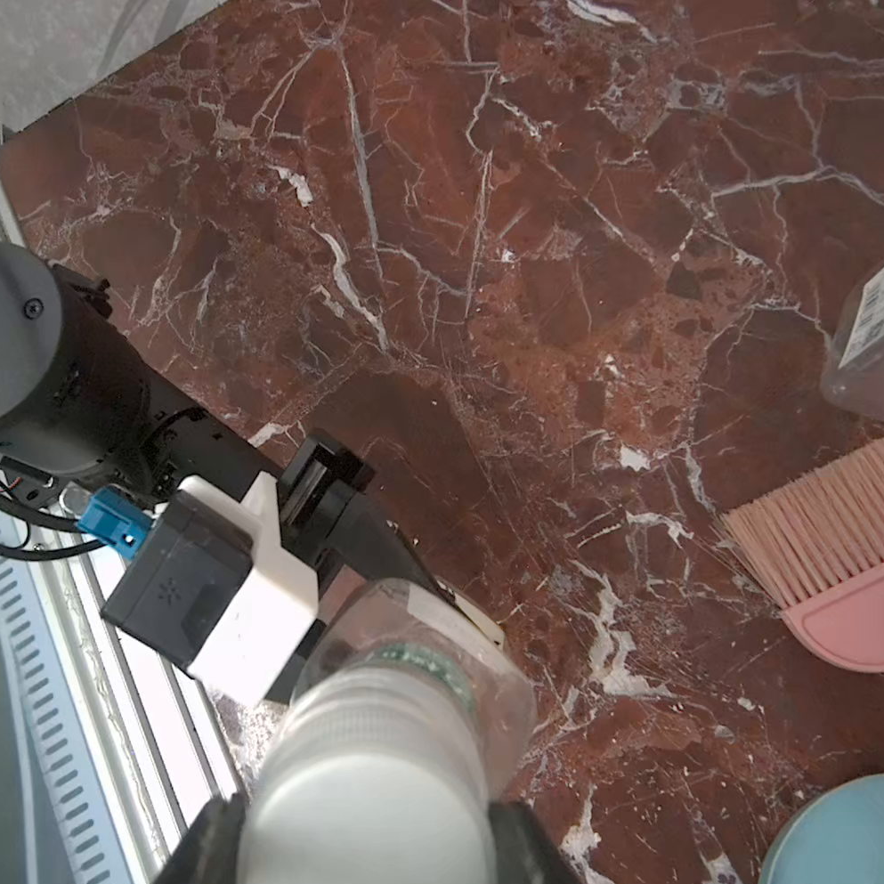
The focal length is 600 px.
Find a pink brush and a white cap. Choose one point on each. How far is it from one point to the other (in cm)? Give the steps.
Pink brush: at (875, 563), depth ≈ 36.9 cm
White cap: at (365, 864), depth ≈ 8.2 cm
Gap in the image plane ≈ 31.6 cm
Depth gap = 36.9 - 8.2 = 28.7 cm
Total distance = sqrt(gap in the image plane^2 + depth gap^2) = sqrt(31.6^2 + 28.7^2) = 42.7 cm
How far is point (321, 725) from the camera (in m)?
0.089
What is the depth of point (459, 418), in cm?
44.3
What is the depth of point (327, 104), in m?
0.528
